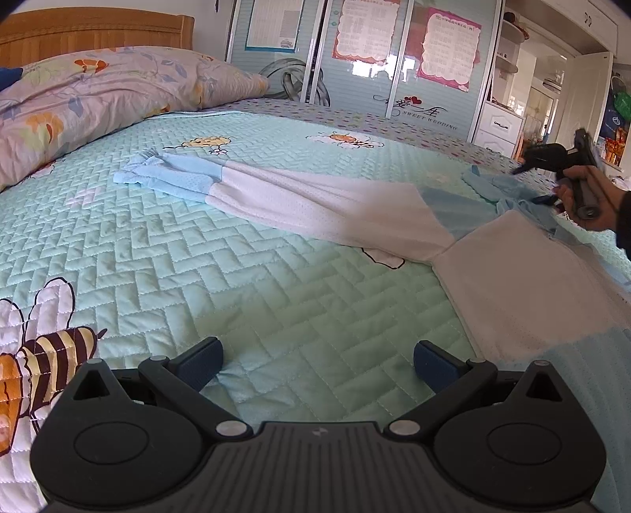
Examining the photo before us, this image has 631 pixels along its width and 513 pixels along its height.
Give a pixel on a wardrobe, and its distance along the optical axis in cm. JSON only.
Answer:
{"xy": [355, 59], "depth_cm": 181.6}

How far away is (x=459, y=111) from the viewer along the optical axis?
1.86m

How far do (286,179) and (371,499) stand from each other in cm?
32.5

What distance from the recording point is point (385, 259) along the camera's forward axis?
236 millimetres

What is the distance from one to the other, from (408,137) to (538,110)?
270.0 centimetres

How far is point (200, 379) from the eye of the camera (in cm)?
11.4

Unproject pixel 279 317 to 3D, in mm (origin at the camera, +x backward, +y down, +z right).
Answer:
(-169, 27, -23)

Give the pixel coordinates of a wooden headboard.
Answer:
(98,33)

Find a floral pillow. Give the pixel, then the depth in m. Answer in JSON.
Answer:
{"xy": [98, 91], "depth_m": 0.406}

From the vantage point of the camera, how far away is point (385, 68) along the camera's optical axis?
1.81 m

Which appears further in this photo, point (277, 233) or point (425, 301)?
point (277, 233)

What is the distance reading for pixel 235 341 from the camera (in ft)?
0.49

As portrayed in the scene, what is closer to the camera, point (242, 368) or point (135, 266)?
point (242, 368)

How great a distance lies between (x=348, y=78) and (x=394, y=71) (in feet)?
1.18

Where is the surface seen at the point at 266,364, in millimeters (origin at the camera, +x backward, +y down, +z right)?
(-142, 47, -27)

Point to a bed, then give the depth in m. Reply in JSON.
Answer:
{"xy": [165, 252], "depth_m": 0.198}

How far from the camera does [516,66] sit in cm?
169.6

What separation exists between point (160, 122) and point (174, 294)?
633 millimetres

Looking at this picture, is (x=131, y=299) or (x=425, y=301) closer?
(x=131, y=299)

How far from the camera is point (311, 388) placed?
0.444 feet

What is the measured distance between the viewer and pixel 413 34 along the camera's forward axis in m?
1.59

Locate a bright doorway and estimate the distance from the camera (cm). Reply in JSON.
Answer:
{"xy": [542, 115], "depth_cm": 211.7}
